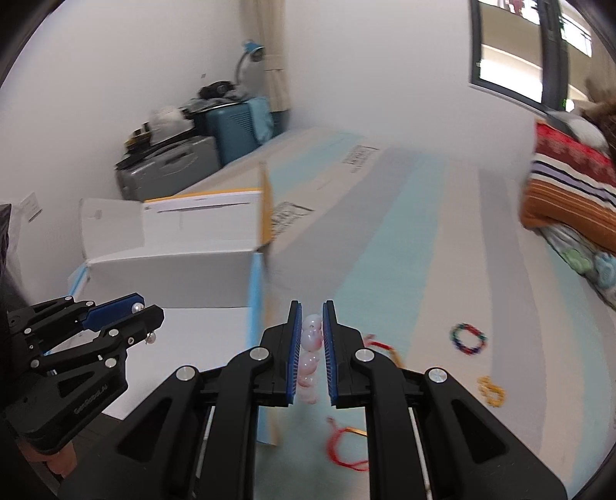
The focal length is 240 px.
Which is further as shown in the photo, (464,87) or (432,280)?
(464,87)

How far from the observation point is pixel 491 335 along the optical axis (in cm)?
31.1

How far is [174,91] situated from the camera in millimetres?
805

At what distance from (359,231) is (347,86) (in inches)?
35.55

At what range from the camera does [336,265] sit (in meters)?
0.458

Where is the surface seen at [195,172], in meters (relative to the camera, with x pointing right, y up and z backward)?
(-0.508, 0.331, -0.877)

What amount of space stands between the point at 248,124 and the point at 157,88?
0.523m

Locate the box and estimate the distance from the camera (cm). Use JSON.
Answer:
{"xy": [173, 275], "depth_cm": 31.4}

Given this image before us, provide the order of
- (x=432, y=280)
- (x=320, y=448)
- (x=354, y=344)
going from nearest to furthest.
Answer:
1. (x=354, y=344)
2. (x=320, y=448)
3. (x=432, y=280)

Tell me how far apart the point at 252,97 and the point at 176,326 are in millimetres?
1186

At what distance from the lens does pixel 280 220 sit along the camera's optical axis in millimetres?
586

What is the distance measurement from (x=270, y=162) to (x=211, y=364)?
31.42 inches

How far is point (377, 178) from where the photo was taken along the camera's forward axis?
0.802m

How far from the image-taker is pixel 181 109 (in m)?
0.840

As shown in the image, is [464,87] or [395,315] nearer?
[395,315]

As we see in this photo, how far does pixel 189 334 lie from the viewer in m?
0.326

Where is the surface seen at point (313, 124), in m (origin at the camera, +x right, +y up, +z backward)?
(-0.010, 0.709, -1.197)

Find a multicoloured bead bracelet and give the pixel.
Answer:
[468,339]

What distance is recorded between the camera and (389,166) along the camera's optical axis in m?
0.872
